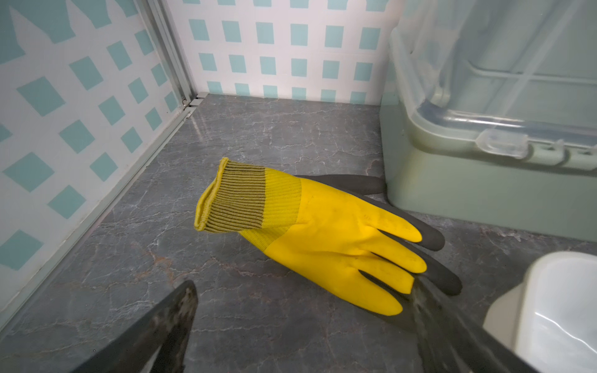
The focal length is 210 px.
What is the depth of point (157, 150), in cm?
31.5
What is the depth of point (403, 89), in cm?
17.6
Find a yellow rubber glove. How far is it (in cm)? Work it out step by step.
Location: (309, 224)
Endpoints: (295, 271), (334, 188)
Size in the image = sqrt((334 - 295)^2 + (271 - 188)^2) = 92 px
Physical size: about 7.8 cm
Depth = focal length * physical size / size in the image = 210 * 7.8 / 92 = 17.8 cm
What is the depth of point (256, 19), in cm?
34.5
